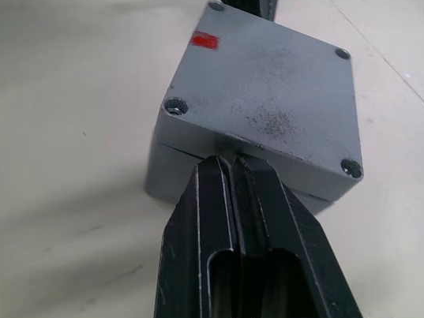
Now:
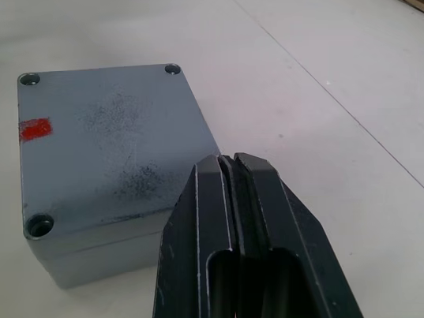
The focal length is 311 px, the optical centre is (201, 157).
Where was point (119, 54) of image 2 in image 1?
hidden
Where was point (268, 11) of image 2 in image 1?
[350, 4]
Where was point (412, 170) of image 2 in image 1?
out of view
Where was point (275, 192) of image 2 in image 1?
on the gripper
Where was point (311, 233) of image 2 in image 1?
on the gripper
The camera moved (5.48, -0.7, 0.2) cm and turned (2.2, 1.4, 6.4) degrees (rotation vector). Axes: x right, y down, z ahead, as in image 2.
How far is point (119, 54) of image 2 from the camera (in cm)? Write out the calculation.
Match in image 1: hidden, so can't triangulate
Estimated depth ≈ 21.5 cm
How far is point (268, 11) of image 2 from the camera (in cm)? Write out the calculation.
Match in image 1: (350, 4)
Lens distortion: small
Corrected for the turn = (350, 4) rotated by (-2.2, -1.4, -6.4) degrees = (321, 5)
Shift in x = 321 - 268 = 53 px
Pixels from centre = 321 - 201 = 120 px
Depth = (focal length × move right - pixels from centre × move ahead) / shift = (311 × 5.48 - 120 × 0.2) / 53 = (1704.28 - 24) / 53 = 1680.28 / 53 = 31.7 cm
